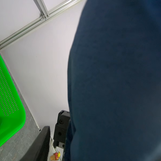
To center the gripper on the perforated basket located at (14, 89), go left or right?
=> left
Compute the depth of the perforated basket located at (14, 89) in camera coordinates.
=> 42.2 centimeters
